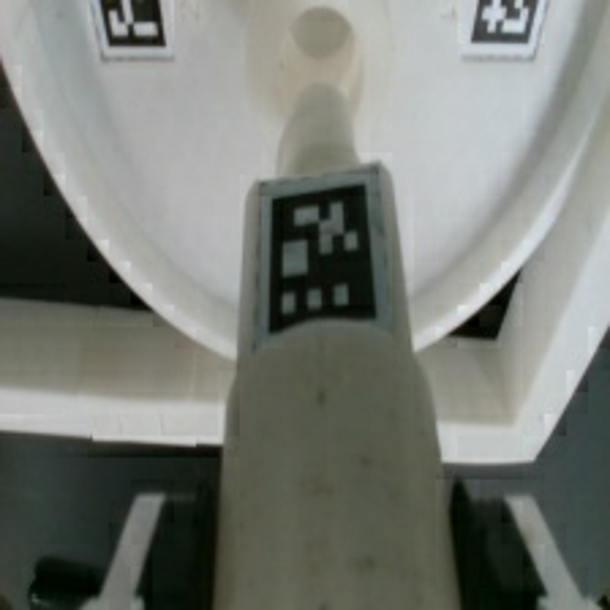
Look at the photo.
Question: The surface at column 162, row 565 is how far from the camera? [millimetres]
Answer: 77 mm

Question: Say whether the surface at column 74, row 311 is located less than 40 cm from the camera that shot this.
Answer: yes

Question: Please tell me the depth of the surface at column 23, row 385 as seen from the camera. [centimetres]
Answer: 20 cm

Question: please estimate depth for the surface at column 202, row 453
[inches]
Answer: 11 in

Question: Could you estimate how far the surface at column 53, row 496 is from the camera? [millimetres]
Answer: 288 mm

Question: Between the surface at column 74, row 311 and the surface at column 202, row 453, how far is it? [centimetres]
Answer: 9 cm

